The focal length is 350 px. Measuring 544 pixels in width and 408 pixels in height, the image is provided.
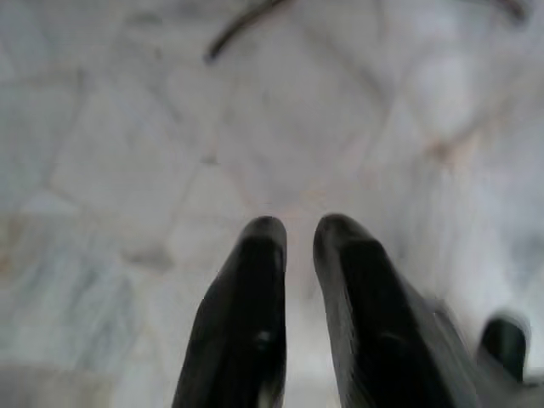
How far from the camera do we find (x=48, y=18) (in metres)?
0.85

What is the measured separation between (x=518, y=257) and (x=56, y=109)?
41.35 inches

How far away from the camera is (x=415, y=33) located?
751 mm

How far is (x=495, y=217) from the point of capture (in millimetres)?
642

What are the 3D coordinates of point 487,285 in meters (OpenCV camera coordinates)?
(0.392, 0.150, 0.629)

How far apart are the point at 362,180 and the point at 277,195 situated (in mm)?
173

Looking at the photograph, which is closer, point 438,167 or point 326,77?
point 438,167

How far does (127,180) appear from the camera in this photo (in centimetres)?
79.7

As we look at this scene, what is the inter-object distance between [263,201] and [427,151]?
33.9 centimetres

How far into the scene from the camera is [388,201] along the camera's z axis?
66.9 cm

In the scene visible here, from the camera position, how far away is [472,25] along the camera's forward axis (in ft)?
2.42

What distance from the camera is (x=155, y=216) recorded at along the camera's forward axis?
77.4 cm

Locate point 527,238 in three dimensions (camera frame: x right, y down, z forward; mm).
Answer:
(466, 64, 630)

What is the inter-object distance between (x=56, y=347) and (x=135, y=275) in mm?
257

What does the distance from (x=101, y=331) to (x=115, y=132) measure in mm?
456

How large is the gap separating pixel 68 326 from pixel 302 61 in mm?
807

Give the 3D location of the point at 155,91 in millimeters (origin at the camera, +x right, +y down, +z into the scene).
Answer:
(-279, -264, 806)

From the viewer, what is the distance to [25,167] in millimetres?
829

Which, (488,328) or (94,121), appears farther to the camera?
(94,121)

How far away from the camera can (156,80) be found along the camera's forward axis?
80.8cm
